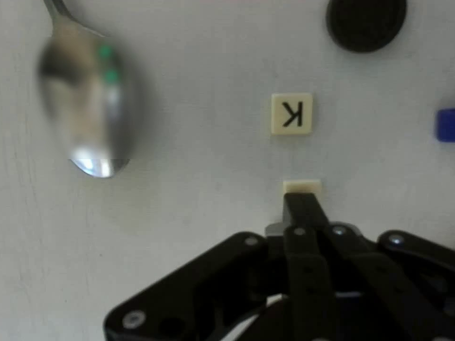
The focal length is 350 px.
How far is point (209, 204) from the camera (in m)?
0.177
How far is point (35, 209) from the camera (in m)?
0.178
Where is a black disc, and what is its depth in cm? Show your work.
Position in the image: (366, 22)
Edges: (326, 26), (402, 26)
Span in pixels = 402 − 326 = 76 px
True span ≈ 3.0 cm
Distance = focal length × true span ÷ span in pixels = 350 × 3.0 ÷ 76 = 13.8 cm
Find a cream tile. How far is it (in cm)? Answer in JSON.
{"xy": [302, 185], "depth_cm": 17.4}
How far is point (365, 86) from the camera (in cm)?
15.7
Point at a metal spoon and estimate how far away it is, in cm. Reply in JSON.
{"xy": [86, 99], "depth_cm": 13.7}
